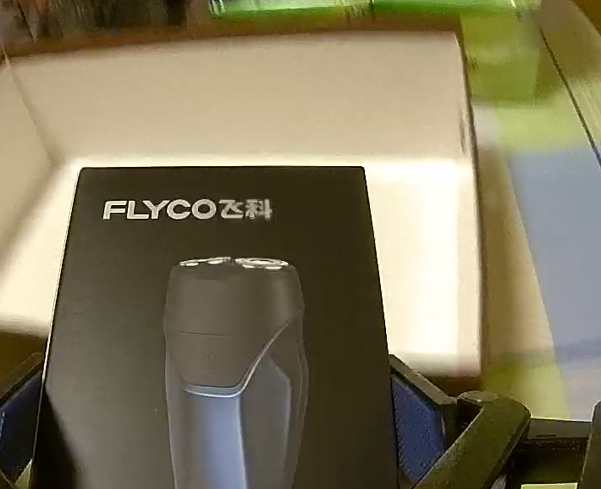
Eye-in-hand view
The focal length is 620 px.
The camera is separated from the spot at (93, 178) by 15cm.
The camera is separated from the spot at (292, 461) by 11cm.
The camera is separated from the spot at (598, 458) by 7cm.
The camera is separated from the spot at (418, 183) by 44cm.
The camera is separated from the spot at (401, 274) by 39cm.
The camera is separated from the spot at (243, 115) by 44cm.
